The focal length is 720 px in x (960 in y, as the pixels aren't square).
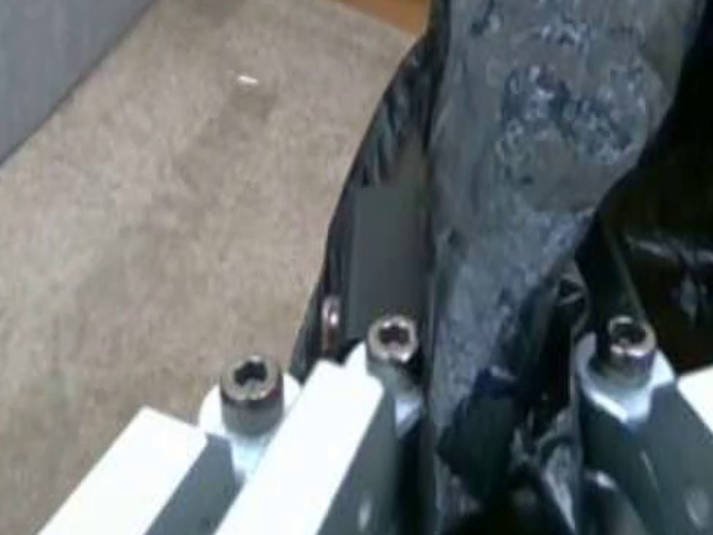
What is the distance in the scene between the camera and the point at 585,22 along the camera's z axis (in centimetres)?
10.6

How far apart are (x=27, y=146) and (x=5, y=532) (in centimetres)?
29.4

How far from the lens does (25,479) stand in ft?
1.632

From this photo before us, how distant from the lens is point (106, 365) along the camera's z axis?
0.558 meters

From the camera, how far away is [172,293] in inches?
23.94

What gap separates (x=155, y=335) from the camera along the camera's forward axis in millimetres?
581

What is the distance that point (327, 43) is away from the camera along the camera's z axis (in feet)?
2.838

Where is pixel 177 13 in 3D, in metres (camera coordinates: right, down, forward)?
(-0.209, -0.223, 0.836)

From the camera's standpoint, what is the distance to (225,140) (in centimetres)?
72.8

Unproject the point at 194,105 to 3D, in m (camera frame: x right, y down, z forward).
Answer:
(-0.167, -0.127, 0.749)

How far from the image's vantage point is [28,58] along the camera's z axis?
63.2cm

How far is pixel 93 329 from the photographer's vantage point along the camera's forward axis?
0.574 meters

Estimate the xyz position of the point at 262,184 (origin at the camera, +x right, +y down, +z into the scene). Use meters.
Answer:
(-0.090, -0.061, 0.701)

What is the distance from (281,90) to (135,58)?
0.514 ft
